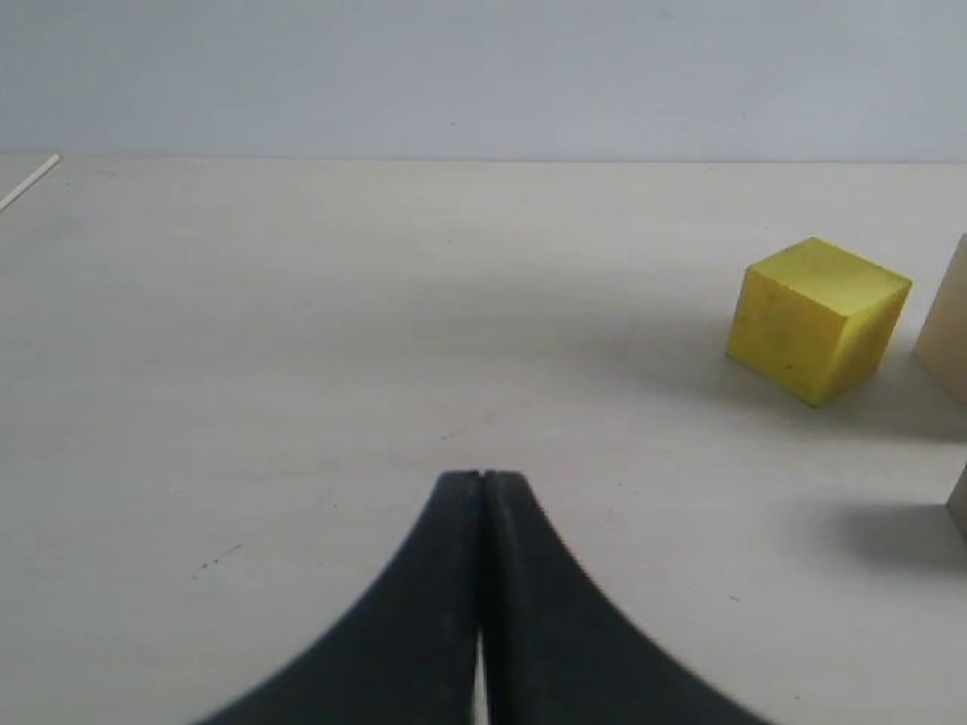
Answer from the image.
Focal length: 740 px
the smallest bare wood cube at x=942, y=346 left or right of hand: right
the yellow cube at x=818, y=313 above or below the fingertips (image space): above
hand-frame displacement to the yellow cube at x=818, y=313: right: 6.6 in / down: 2.1 in / forward: 10.0 in
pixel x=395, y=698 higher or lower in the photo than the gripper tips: lower
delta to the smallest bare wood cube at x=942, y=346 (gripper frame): right: 10.1 in / down: 3.4 in / forward: 11.4 in
